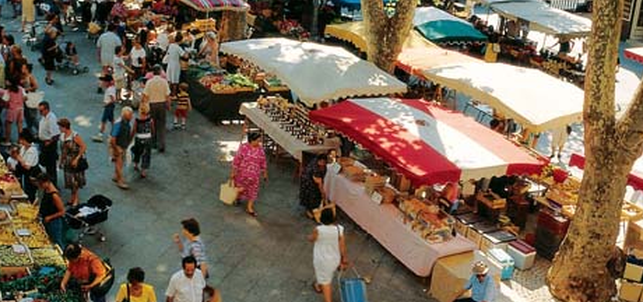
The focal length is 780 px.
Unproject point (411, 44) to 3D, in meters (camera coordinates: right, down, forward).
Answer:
(2.09, -2.49, 18.26)

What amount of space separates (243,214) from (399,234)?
2581 mm

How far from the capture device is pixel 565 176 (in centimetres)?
1319

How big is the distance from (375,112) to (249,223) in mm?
2590

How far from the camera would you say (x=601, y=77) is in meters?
9.94

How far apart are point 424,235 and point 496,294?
1.35m

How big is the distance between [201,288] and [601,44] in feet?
19.1

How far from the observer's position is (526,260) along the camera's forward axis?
38.0ft

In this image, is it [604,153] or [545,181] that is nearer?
[604,153]

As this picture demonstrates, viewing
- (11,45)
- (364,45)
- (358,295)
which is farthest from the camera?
(364,45)

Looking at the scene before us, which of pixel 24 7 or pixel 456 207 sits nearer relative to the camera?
pixel 456 207

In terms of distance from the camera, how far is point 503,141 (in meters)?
11.9

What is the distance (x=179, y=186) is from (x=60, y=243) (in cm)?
314

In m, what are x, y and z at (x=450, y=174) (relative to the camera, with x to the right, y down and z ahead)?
(1.72, 0.31, 10.48)

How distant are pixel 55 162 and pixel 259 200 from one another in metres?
3.25

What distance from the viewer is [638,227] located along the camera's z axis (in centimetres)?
1220

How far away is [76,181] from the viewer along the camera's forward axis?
11.4 meters

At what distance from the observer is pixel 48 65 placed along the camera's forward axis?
16.9m

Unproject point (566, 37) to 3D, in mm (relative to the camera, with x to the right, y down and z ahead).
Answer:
(6558, -3046, 21074)

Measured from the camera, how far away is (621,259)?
1167cm

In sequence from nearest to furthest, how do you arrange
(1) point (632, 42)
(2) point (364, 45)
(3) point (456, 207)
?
1. (3) point (456, 207)
2. (2) point (364, 45)
3. (1) point (632, 42)

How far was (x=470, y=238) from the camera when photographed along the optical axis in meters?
11.5
